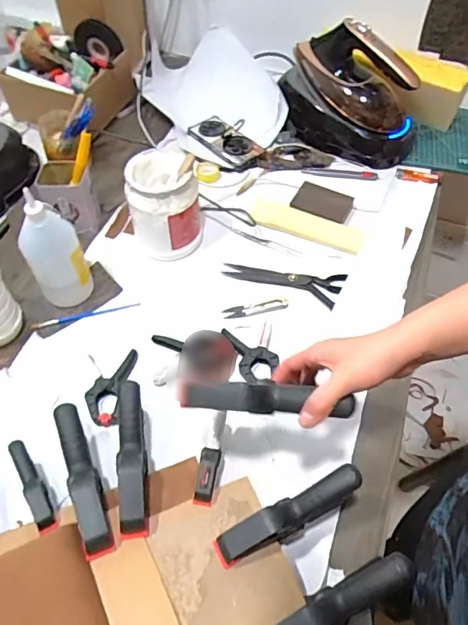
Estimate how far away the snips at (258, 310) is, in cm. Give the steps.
Edges: (223, 315), (288, 302)
Actual span ≈ 10.5 cm
Span in pixels = √((288 − 223)² + (315 − 302)²) = 66 px
Focal length ≈ 480 px
Distance from the camera = focal length × actual span ÷ span in pixels = 480 × 10.5 ÷ 66 = 76.4 cm
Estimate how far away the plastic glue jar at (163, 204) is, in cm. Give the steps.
Edges: (156, 148), (170, 260)
Actual span ≈ 18.7 cm
Span in pixels = √((170 − 156)² + (260 − 148)²) = 113 px
Distance from the camera = focal length × actual span ÷ span in pixels = 480 × 18.7 ÷ 113 = 79.4 cm
